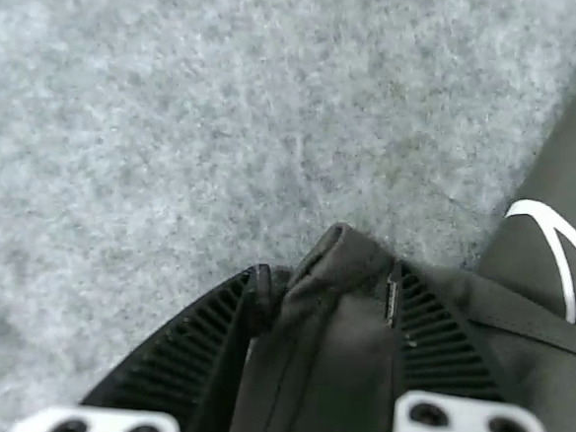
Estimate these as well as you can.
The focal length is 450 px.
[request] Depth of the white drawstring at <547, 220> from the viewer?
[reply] 0.131 metres
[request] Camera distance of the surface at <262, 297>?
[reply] 0.121 metres
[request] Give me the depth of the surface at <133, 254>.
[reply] 0.130 metres
